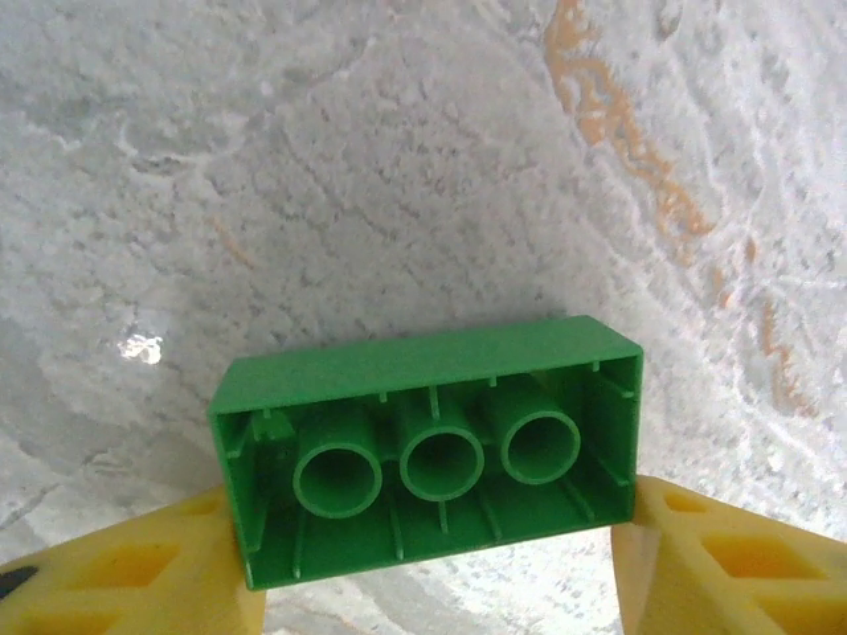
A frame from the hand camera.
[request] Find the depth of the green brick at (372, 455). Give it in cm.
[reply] 7.8cm
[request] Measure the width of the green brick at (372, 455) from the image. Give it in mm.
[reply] 36mm
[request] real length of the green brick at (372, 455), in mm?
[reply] 62mm
